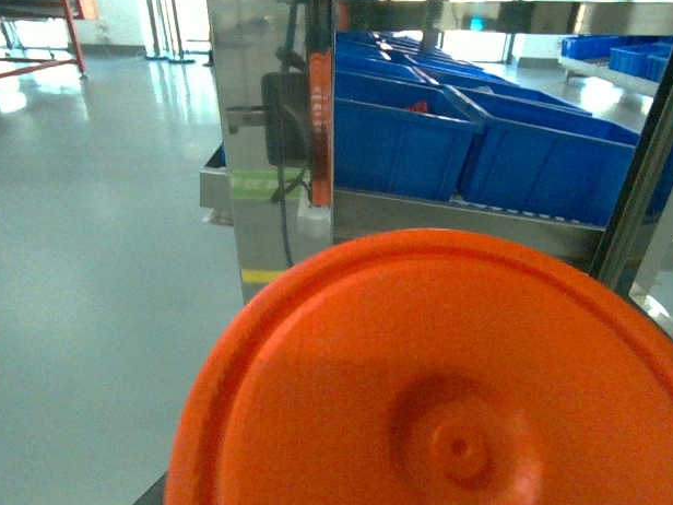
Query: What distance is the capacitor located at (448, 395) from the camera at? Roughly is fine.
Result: The capacitor located at (448, 395) sits about 77 millimeters away.
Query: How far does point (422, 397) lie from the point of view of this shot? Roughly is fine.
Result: Looks like 76 millimeters.
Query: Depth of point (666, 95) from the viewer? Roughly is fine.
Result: I'd estimate 688 millimeters.
